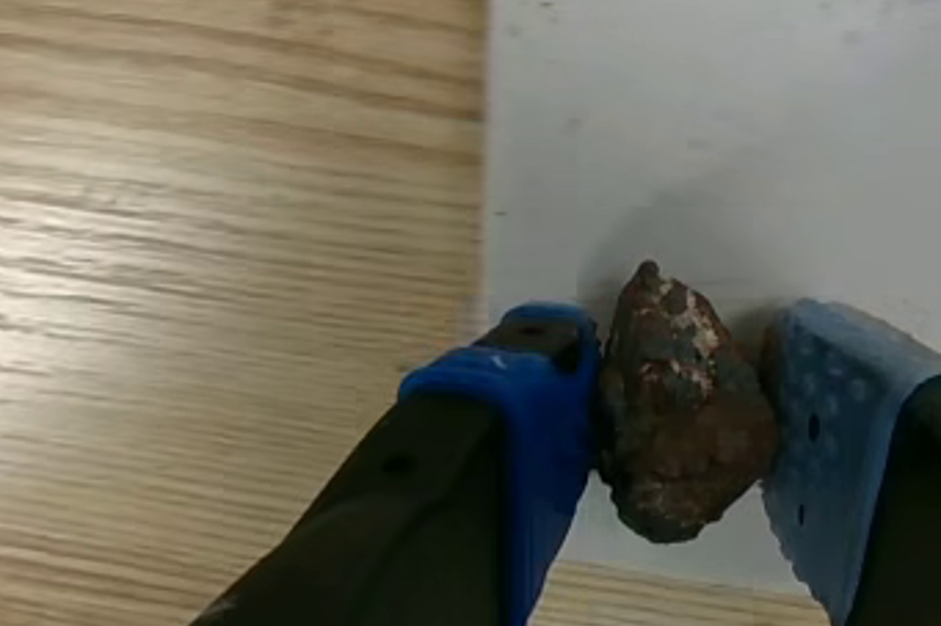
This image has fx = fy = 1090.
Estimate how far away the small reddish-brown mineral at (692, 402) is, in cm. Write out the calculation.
Real size ≈ 2.0 cm
Edge pixels: (600, 402), (765, 402)
Apparent size = 765 - 600 = 165 px
Distance = focal length · real size / apparent size = 1090 · 2.0 / 165 = 13.2 cm
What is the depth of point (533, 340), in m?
0.12
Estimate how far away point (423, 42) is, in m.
0.12
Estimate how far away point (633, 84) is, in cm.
10.6
